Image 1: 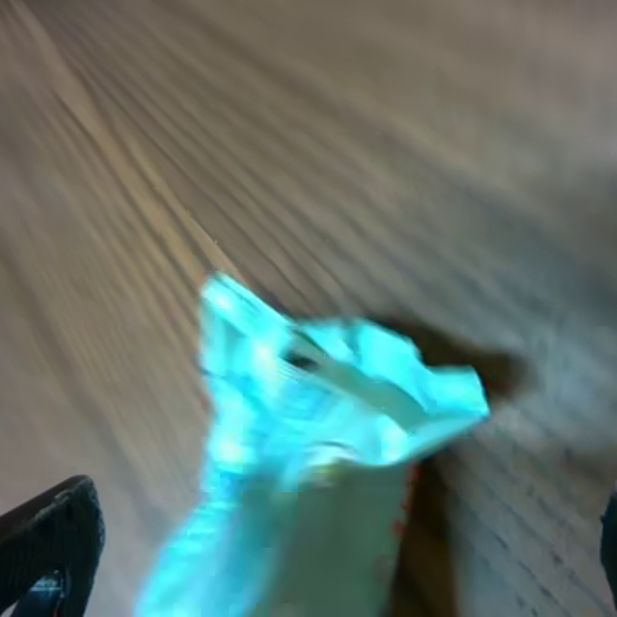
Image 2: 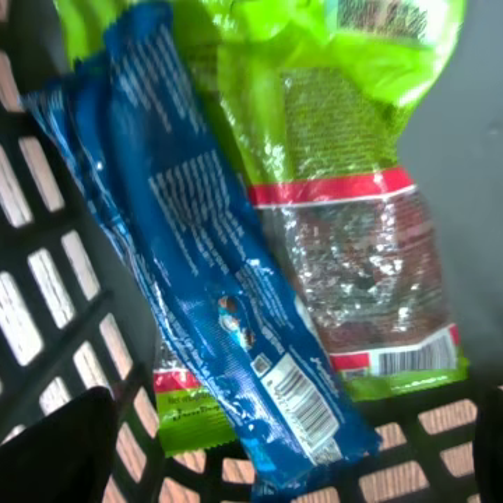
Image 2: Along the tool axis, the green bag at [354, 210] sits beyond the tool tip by 91 millimeters.
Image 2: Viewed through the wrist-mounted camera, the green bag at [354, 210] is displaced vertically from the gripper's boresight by 11 millimeters up.
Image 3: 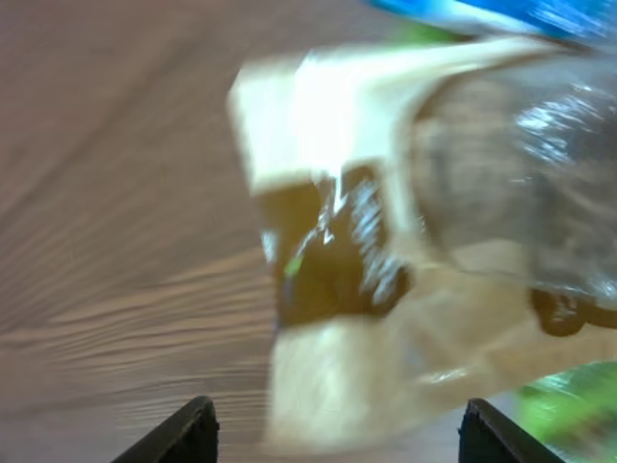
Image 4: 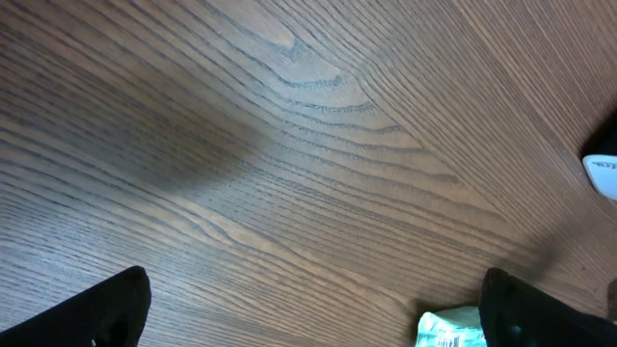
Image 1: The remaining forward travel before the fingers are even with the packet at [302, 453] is 24 millimeters.
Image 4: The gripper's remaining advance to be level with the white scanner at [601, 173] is 222 millimeters.
